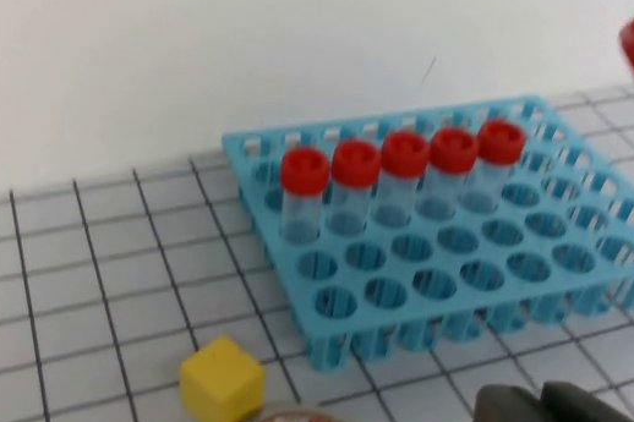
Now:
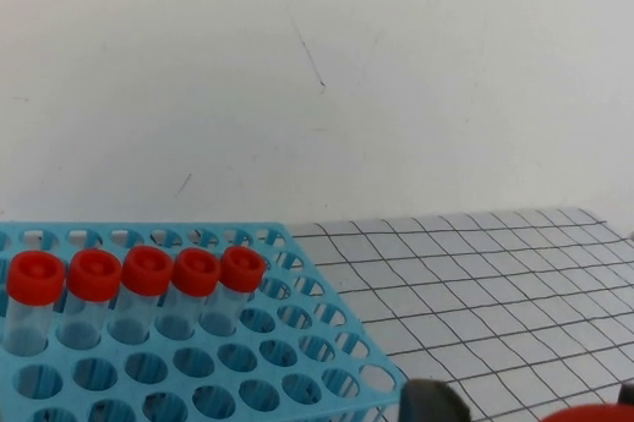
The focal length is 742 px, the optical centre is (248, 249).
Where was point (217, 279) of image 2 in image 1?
[476, 155]
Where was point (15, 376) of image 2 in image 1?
[296, 261]
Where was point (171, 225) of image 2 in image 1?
[420, 112]
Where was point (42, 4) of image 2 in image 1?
out of view
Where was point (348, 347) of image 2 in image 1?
[623, 215]
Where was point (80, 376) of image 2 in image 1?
[351, 258]
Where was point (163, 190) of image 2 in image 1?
[408, 79]
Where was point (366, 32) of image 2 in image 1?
out of view
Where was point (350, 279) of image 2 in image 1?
[619, 148]
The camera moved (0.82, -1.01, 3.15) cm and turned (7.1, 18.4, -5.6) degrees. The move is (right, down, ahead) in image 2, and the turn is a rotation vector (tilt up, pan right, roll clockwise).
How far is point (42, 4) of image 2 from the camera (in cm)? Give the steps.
In image 1: out of view, so can't triangulate
Depth ≈ 49.8 cm
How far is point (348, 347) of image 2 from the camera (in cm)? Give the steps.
In image 1: (623, 215)
Lens distortion: small
Corrected for the turn = (623, 215) rotated by (-7.1, -18.4, 5.6) degrees = (356, 329)
Parallax in y = 329 - 347 = -18 px
Pixels from centre = 329 - 249 = 80 px
Depth = (focal length · move down - pixels from centre · move ahead) / parallax = (742 · (-1.01) - 80 · 3.15) / (-18) = (-749.42 - 252) / (-18) = -1001.42 / (-18) = 55.6 cm
